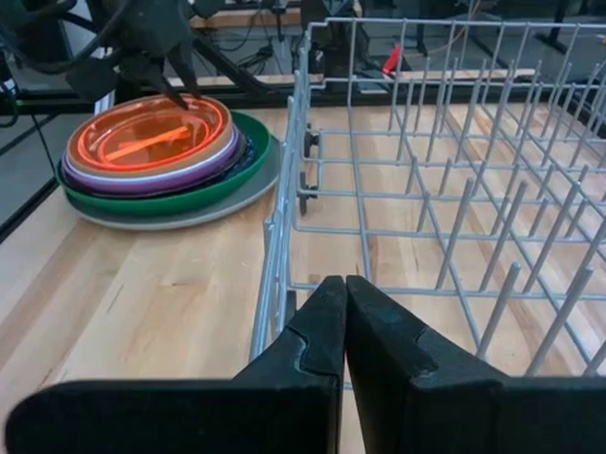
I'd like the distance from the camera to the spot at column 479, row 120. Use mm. roughly 621 millimetres
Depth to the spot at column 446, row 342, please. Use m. roughly 0.069 metres
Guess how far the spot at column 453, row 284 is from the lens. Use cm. roughly 34.5 centimetres
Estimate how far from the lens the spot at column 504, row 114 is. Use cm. roughly 64.0 centimetres
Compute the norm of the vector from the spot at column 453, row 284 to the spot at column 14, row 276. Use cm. roughly 39.6 centimetres
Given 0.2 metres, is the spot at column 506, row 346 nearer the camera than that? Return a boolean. false
